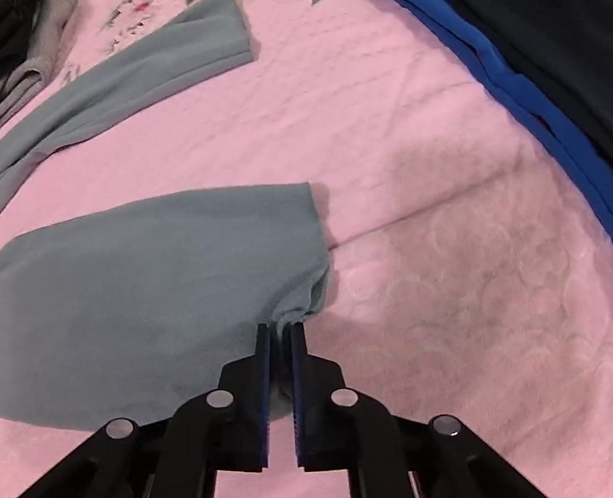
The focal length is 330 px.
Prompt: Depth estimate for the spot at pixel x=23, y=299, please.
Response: About 16.3 centimeters

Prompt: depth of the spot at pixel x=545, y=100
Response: About 13.8 centimeters

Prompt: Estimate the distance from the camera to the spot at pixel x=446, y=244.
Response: About 13.5 centimeters

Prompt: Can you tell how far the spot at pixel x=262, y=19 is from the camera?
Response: About 20.6 centimeters

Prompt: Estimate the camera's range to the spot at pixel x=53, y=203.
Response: About 19.0 centimeters

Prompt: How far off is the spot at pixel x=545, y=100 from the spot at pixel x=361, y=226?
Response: About 13.6 centimeters

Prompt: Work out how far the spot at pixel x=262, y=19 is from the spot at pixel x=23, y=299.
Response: About 26.8 centimeters

